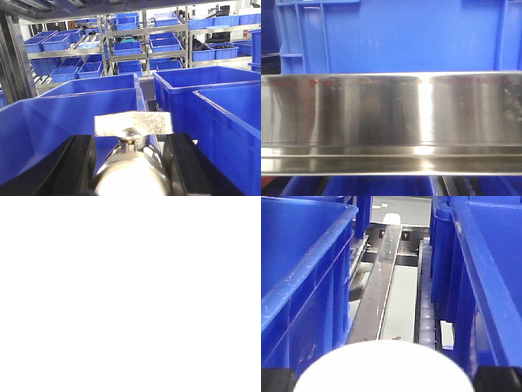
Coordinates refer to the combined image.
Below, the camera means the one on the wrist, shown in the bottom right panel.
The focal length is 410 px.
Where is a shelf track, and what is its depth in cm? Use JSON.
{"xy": [380, 299], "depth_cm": 60.8}
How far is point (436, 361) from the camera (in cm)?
10.5
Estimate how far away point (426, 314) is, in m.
0.624
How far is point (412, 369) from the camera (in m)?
0.106
